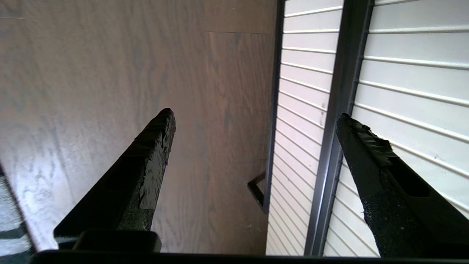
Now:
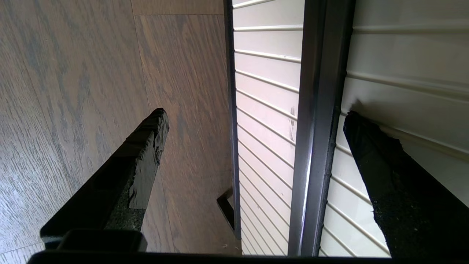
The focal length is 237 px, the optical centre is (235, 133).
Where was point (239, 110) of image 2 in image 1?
[279, 106]
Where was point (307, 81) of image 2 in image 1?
[334, 85]
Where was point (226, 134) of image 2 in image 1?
[261, 128]
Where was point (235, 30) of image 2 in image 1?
[283, 49]
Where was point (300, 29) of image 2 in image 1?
[332, 54]
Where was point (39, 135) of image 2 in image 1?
[128, 115]
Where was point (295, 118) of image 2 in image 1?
[324, 109]
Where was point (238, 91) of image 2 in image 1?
[280, 92]
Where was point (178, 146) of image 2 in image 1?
[223, 134]
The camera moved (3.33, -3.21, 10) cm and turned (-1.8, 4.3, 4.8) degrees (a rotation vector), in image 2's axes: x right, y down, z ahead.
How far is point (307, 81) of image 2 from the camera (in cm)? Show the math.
Same point in image 1: (334, 85)
Lens distortion: small
Without the rotation = (334, 85) rotated by (1.8, -4.3, -4.8) degrees = (310, 71)
Disparity in y = 71 - 81 = -10 px
Pixels from centre = 71 - 133 = -62 px
Depth = (focal length * move down - pixels from centre * move ahead) / disparity = (237 * (-3.21) - (-62) * 10) / (-10) = (-760.77 - (-620)) / (-10) = -140.77 / (-10) = 14.1 cm
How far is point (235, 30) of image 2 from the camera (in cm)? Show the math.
Same point in image 1: (283, 49)
Lens distortion: small
Without the rotation = (283, 49) rotated by (1.8, -4.3, -4.8) degrees = (258, 39)
Disparity in x = 258 - 235 = 23 px
Pixels from centre = 258 - 235 = 23 px
Depth = (focal length * move right - pixels from centre * move ahead) / disparity = (237 * 3.33 - 23 * 10) / 23 = (789.21 - 230) / 23 = 559.21 / 23 = 24.3 cm
